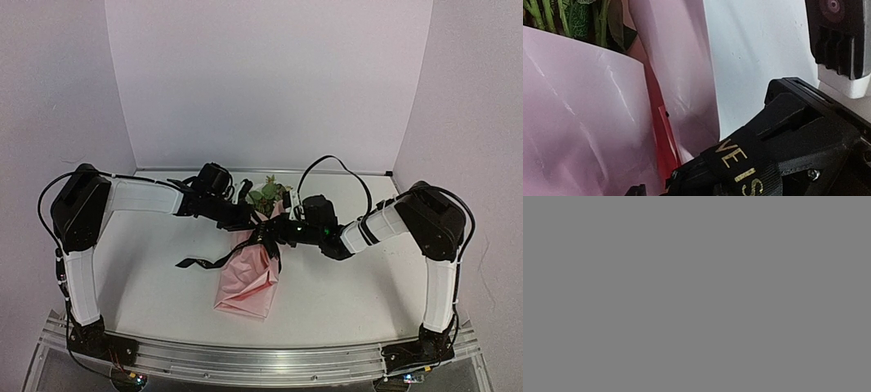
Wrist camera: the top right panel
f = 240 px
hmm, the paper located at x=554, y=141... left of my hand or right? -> Confirmed: left.
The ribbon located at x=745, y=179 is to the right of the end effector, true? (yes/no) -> yes
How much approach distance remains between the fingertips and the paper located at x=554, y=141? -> 0.9 centimetres ahead.
